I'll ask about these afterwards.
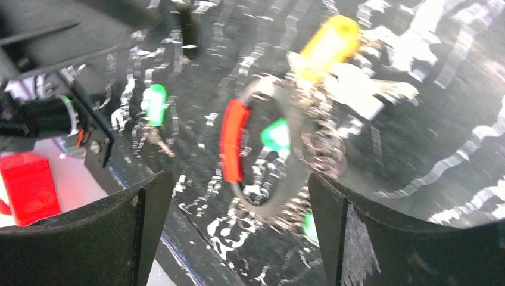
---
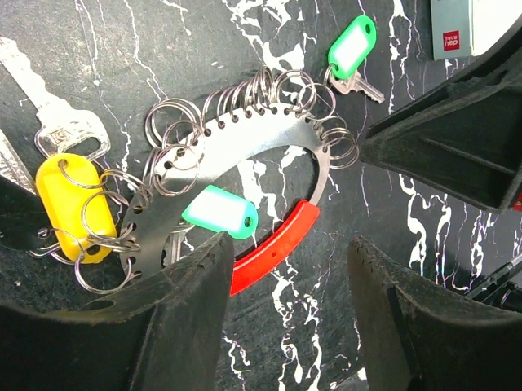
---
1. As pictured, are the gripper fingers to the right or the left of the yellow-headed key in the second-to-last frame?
Left.
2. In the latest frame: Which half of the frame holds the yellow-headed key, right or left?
Left.
